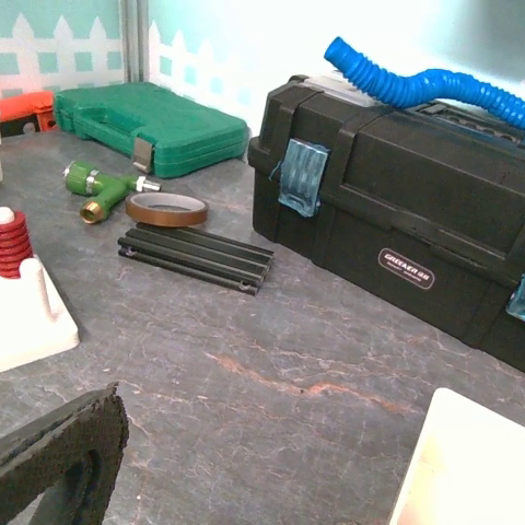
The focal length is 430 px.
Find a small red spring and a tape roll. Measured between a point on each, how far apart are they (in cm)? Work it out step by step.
Small red spring: pixel (9, 240), depth ≈ 34.4 cm
Tape roll: pixel (176, 213), depth ≈ 46.1 cm
Offset in the image plane ≈ 10.7 cm
Depth offset = 46.1 − 34.4 = 11.7 cm
Total distance = √(offset in the image plane² + depth offset²) = √(10.7² + 11.7²) = 15.9 cm
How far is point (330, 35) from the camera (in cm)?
58.5
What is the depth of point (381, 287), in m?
0.454
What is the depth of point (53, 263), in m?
0.413
